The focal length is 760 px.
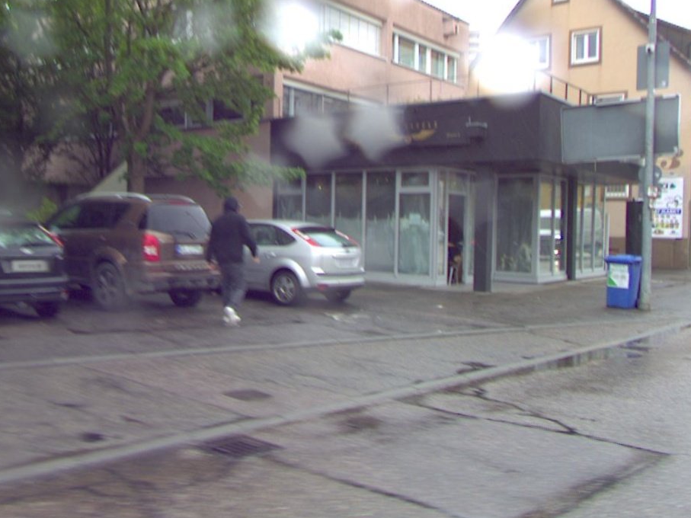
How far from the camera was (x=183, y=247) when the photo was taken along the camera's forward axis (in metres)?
11.4

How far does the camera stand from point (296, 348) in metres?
9.46

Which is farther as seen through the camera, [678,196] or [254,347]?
[678,196]

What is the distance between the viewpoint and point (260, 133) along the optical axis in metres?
21.5

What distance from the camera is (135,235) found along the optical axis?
1107cm

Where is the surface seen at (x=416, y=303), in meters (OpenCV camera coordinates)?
(1.26, 0.79, 14.79)

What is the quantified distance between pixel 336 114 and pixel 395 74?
7689 millimetres

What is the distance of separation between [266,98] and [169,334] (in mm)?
13347

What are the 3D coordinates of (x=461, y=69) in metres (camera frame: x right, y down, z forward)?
(4.59, -7.44, 32.15)

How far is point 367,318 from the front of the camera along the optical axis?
1226 centimetres

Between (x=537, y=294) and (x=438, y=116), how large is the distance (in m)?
4.49

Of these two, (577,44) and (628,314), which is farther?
(577,44)

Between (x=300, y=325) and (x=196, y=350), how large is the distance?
2495mm

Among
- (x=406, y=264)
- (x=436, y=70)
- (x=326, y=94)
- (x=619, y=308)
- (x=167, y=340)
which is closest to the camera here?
(x=167, y=340)

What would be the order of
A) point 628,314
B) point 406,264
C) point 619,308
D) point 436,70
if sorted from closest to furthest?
point 628,314, point 619,308, point 406,264, point 436,70

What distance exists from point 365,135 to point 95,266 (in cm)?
974

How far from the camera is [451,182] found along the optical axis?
1971cm

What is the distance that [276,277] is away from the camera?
44.9ft

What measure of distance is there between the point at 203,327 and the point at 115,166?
12048 mm

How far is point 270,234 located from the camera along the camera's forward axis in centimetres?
1447

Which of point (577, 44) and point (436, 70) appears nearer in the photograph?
point (436, 70)

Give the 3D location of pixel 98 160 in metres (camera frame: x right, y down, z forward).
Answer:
(-7.78, -3.00, 22.94)

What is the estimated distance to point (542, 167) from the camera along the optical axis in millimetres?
21675
